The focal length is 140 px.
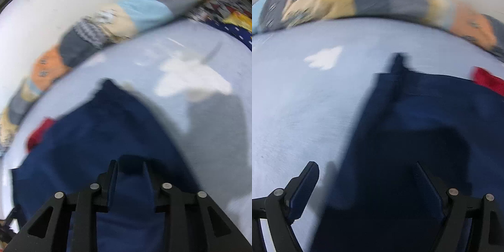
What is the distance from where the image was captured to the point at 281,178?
5.07 inches

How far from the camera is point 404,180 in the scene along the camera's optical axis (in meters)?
0.12

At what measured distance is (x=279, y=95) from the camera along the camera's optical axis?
0.19 m

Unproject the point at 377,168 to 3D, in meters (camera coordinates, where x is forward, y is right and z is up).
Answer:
(0.125, 0.000, -0.039)

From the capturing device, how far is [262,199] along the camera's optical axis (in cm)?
5.5

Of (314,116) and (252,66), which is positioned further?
(252,66)

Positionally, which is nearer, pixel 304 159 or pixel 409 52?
pixel 304 159

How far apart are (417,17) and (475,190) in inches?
17.92

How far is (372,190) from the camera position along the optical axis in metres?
0.12

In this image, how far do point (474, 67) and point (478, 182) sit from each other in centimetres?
28.7

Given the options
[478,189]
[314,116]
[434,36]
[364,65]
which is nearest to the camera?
[478,189]

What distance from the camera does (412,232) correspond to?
97 millimetres

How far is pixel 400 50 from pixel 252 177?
0.34m

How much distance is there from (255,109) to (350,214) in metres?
0.23

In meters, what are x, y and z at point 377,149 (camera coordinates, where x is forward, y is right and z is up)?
(0.135, 0.000, -0.022)

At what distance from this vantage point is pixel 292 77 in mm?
212

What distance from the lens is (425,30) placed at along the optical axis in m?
0.34

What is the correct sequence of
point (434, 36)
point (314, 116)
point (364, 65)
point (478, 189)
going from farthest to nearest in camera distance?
point (434, 36)
point (364, 65)
point (314, 116)
point (478, 189)

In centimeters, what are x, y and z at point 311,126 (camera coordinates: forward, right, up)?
(16.5, -8.3, -0.1)

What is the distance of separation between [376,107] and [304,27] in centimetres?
42.9

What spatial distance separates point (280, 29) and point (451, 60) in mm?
599

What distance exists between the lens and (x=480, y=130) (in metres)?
0.15

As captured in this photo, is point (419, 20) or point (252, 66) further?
point (419, 20)
